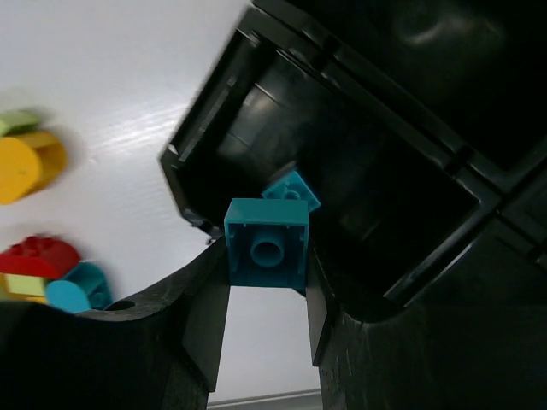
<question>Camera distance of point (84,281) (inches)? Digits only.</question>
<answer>11.6</answer>
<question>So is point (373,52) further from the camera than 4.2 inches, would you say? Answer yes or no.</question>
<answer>Yes</answer>
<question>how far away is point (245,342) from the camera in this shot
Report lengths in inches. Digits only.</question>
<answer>12.9</answer>
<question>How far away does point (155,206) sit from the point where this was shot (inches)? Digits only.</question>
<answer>11.3</answer>
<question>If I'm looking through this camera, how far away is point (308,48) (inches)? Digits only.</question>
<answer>6.5</answer>
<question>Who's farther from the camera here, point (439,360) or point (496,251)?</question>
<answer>point (496,251)</answer>
